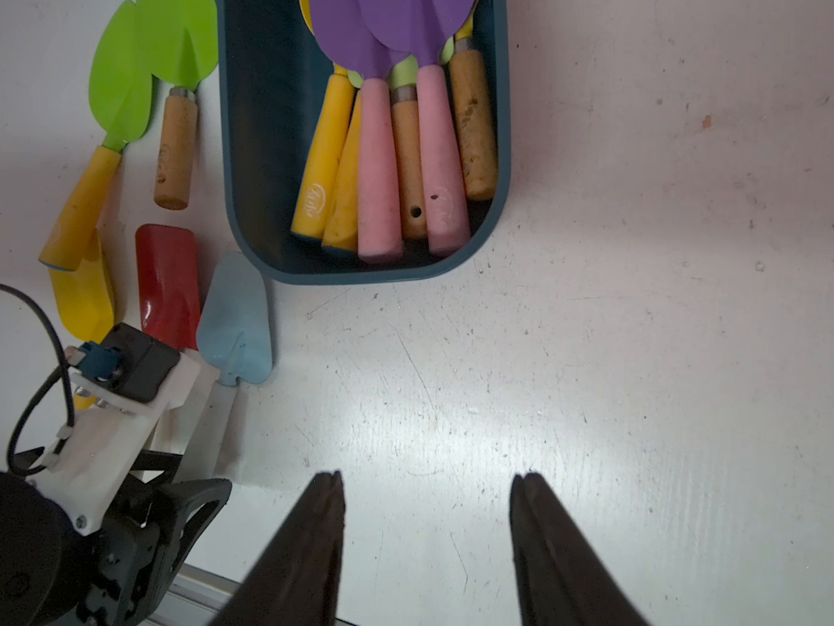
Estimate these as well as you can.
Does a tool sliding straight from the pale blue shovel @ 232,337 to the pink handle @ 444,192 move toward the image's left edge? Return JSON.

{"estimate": "no"}

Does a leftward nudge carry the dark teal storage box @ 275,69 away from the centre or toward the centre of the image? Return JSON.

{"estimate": "away from the centre"}

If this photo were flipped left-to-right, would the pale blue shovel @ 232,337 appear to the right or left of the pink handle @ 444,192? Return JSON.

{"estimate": "right"}

